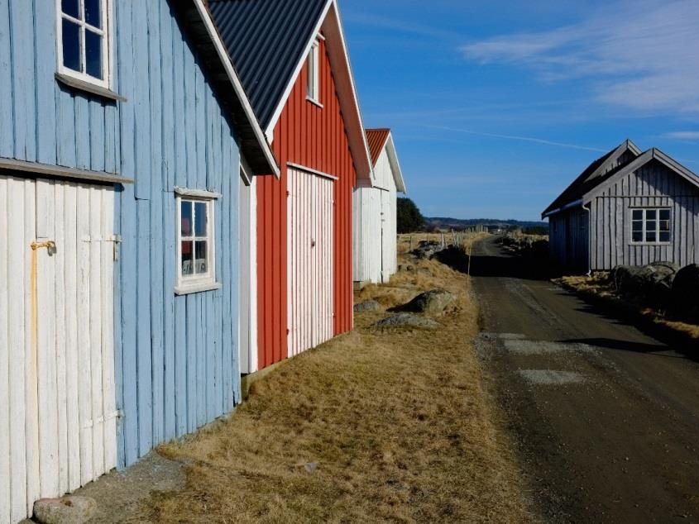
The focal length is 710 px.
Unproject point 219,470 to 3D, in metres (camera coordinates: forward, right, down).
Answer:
(6.48, -1.19, 1.91)

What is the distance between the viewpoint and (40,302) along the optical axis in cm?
528

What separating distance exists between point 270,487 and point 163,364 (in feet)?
5.76

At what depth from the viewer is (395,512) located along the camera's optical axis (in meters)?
5.69

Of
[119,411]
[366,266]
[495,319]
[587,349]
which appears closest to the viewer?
[119,411]

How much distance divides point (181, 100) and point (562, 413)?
588cm

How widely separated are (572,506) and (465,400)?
352 cm

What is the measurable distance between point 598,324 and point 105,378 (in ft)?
42.5

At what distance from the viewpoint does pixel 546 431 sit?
26.4 feet

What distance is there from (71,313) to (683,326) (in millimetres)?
13046

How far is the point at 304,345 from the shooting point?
12179mm

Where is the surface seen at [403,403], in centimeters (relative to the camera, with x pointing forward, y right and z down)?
(931, 71, 187)

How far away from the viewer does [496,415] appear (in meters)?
8.77

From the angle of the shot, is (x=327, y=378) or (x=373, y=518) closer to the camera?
(x=373, y=518)

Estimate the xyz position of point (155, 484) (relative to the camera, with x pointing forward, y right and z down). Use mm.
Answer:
(5986, -1642, 1883)

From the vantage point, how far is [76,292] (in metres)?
5.72

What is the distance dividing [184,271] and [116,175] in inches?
71.3

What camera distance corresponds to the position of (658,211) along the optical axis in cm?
2714

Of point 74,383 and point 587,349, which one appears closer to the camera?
point 74,383

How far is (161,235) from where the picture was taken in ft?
23.2

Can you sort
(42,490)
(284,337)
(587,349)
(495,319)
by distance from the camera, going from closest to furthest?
(42,490) < (284,337) < (587,349) < (495,319)

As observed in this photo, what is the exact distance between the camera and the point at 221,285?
8.33 metres

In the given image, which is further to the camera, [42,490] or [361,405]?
[361,405]
